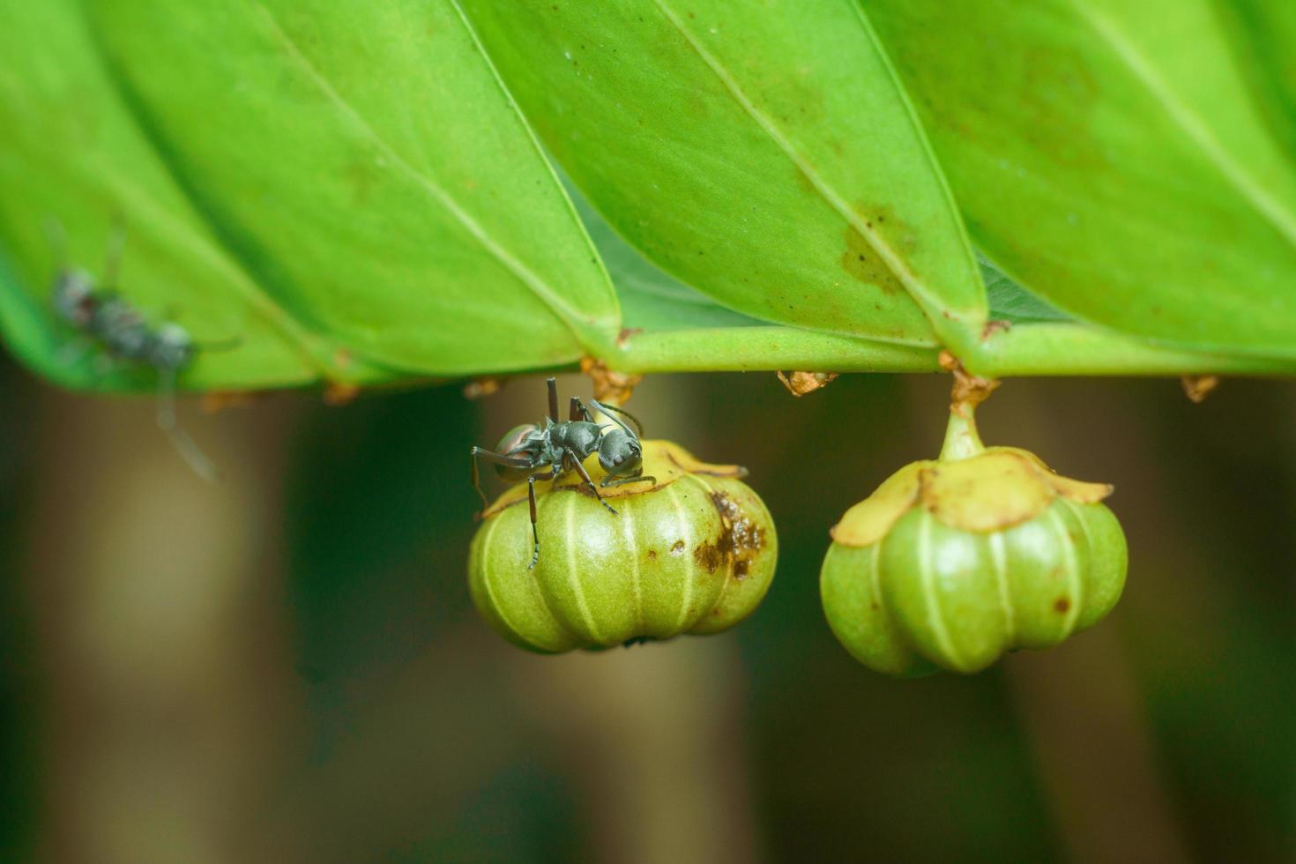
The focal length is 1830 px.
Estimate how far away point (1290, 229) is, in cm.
5.1
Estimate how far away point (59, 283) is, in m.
0.060
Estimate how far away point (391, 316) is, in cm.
5.9
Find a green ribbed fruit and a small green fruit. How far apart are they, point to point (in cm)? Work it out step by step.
Green ribbed fruit: pixel (623, 557), depth ≈ 6.0 cm
Small green fruit: pixel (970, 561), depth ≈ 5.5 cm
Offset across the image ≈ 1.0 cm
Depth offset = 6.0 − 5.5 = 0.5 cm
Distance = √(offset across the image² + depth offset²) = √(1.0² + 0.5²) = 1.1 cm
